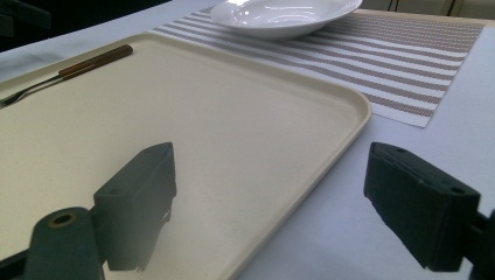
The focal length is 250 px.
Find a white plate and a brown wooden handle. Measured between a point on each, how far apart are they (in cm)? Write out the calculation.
White plate: pixel (309, 15), depth: about 38.4 cm
Brown wooden handle: pixel (119, 53), depth: about 35.3 cm
Offset in the image plane: about 28.2 cm
Depth offset = 38.4 - 35.3 = 3.1 cm
Distance = sqrt(offset in the image plane^2 + depth offset^2) = sqrt(28.2^2 + 3.1^2) = 28.4 cm
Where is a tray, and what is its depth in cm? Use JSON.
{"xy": [260, 124], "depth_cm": 20.6}
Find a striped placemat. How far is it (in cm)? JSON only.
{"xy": [392, 56], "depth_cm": 27.3}
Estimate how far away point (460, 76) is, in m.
0.228
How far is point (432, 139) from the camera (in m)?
0.175
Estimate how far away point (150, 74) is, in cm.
30.6
